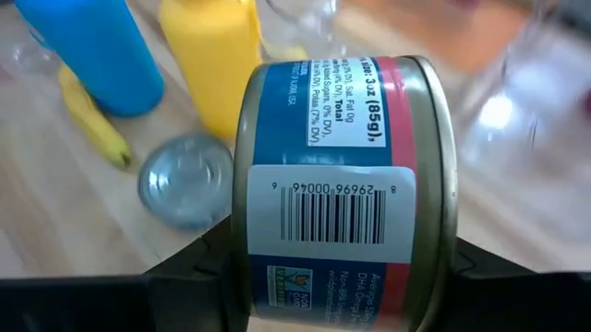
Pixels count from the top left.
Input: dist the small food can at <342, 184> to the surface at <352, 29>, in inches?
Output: Approximately 15.5 in
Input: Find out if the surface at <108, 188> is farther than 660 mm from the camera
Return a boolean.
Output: False
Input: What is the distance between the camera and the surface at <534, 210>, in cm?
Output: Approximately 27.9 cm
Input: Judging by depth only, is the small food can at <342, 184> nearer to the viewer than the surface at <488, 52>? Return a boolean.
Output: True
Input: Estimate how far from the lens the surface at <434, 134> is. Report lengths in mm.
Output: Approximately 60 mm
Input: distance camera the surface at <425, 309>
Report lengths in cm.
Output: Approximately 6.8 cm
